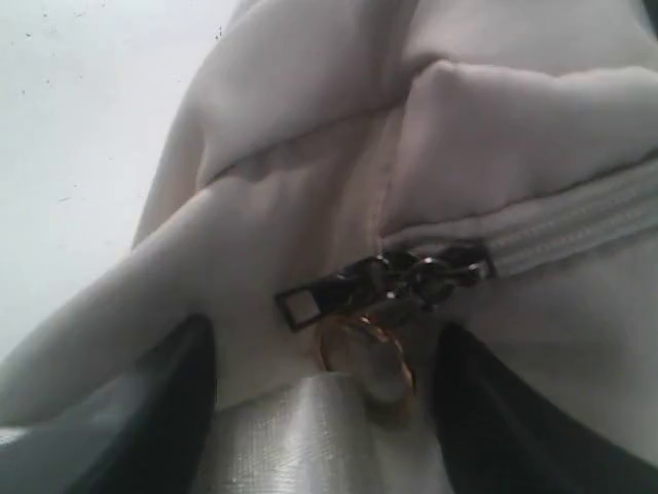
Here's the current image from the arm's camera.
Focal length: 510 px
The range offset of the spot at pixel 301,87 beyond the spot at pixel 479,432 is 0.8 inches.
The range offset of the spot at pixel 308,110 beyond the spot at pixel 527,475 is 1.6 inches.
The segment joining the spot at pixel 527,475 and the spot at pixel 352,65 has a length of 3.5 inches.
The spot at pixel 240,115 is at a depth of 4.7 inches.
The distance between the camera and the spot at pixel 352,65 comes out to 4.6 inches.
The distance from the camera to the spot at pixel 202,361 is 4.4 inches.
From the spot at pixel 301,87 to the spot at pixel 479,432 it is 3.3 inches.
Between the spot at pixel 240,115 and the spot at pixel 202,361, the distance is 2.2 inches.
